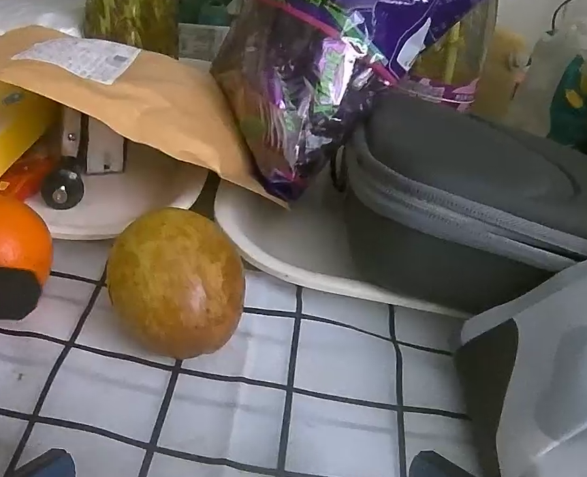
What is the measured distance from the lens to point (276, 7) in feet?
0.877

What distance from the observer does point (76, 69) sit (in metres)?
0.242

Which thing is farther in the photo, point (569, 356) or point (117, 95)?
point (117, 95)

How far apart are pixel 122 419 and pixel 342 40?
21.2 cm

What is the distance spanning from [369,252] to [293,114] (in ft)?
0.288

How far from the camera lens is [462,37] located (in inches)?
13.25

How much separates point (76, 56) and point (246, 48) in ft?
0.321

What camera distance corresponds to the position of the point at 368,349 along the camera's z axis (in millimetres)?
224

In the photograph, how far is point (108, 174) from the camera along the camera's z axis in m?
0.294

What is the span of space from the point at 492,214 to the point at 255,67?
153 millimetres

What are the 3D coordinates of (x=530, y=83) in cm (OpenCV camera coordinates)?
(20.0, -13.8, 38.9)

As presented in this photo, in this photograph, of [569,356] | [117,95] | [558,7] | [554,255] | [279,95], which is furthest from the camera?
[558,7]

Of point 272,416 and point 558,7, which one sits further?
point 558,7

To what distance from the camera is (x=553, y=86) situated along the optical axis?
0.350m

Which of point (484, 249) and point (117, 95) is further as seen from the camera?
point (117, 95)

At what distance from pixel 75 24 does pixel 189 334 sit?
278 millimetres

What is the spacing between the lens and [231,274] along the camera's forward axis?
194 mm

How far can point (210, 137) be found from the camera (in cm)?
26.4

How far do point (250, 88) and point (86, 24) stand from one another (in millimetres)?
167

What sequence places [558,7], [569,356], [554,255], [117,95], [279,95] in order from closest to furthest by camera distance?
[569,356]
[554,255]
[117,95]
[279,95]
[558,7]

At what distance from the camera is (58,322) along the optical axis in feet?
0.665

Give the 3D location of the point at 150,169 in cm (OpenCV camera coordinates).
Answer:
(-8.6, -4.4, 30.5)

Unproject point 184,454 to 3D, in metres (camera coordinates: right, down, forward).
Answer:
(-0.038, 0.075, 0.164)
